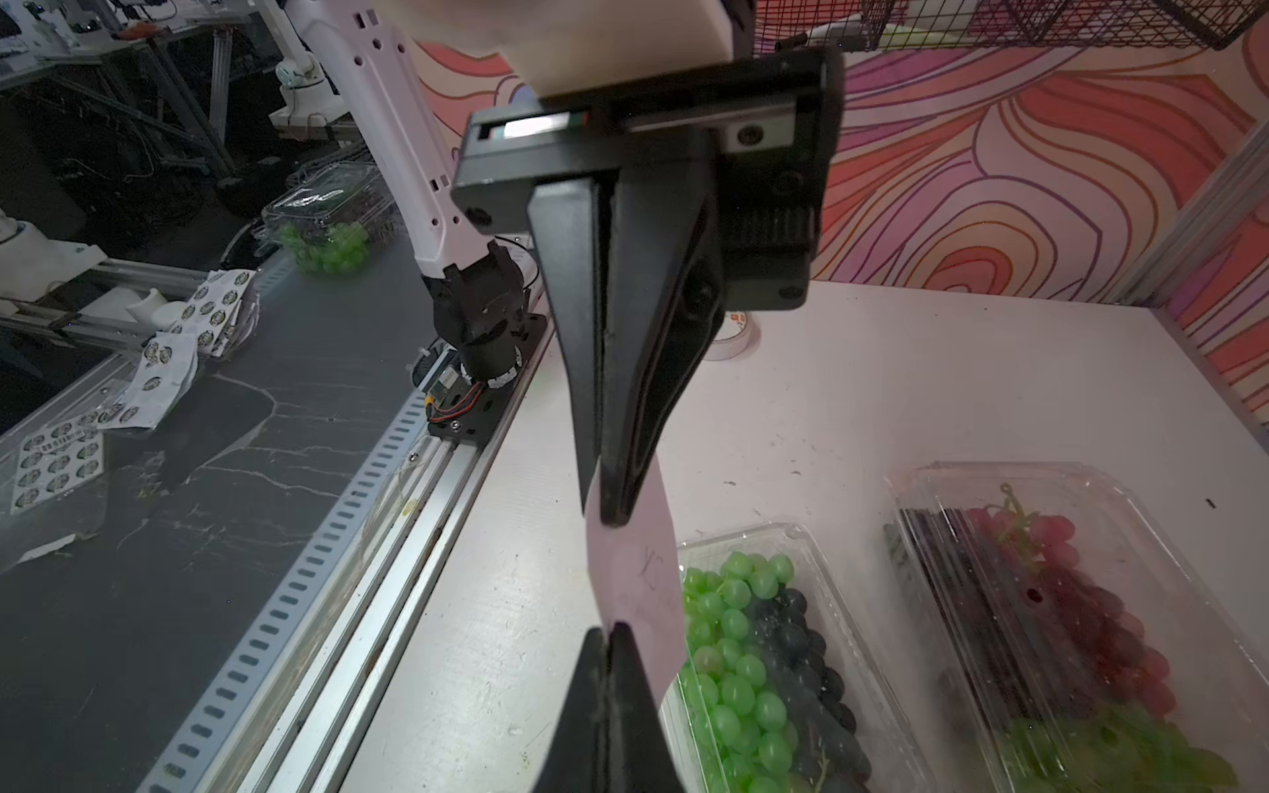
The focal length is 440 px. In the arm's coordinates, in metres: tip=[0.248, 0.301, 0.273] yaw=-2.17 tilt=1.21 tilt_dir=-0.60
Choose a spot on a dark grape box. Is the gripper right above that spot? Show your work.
Dark grape box: pixel (782, 717)
Going straight down, the gripper lands at: (616, 777)
Offset right in the picture ≈ 0.097 m
Offset up in the picture ≈ 0.021 m
Picture right, in the arm's axes = (cos(yaw), sin(yaw)) = (cos(-2.17), sin(-2.17)) = (-0.564, -0.826)
Picture up, in the arm's axes = (-sin(yaw), cos(yaw)) = (0.826, -0.564)
Move = offset right × picture right + offset up × picture up = 0.097 × (-0.564, -0.826) + 0.021 × (0.826, -0.564) = (-0.037, -0.092) m
Goal = tip + move = (0.248, 0.301) + (-0.037, -0.092) = (0.211, 0.209) m
Distance to move = √((-0.037)² + (-0.092)²) = 0.099 m
Lined up (within 0.02 m)? 0.099 ≥ 0.02, so no
